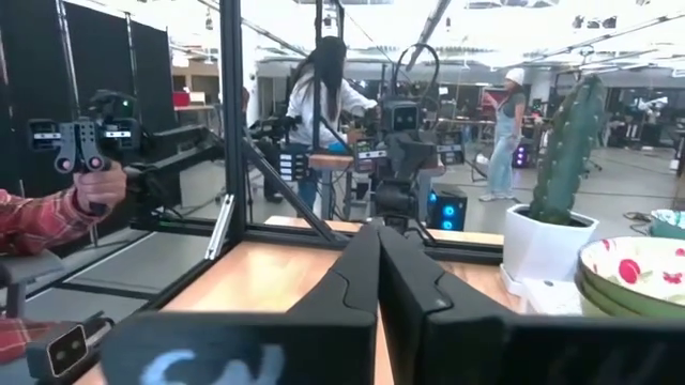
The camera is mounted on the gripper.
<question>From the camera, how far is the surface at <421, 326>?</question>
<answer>Approximately 6.3 cm</answer>
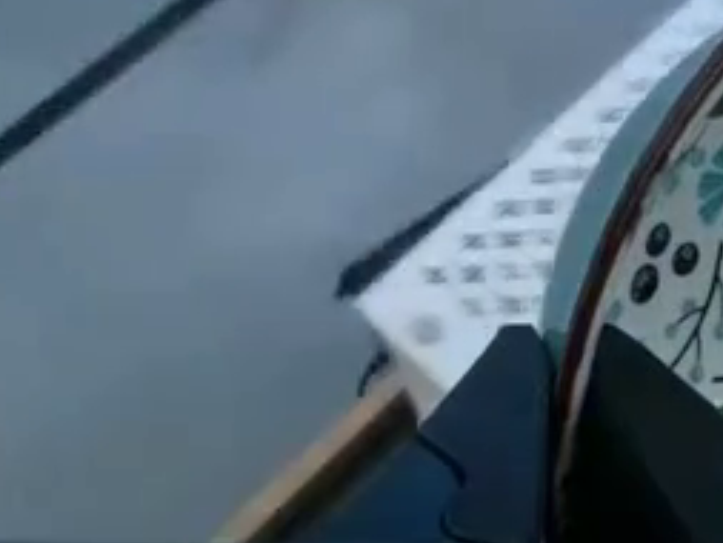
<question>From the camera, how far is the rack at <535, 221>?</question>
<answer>Approximately 30.3 cm</answer>
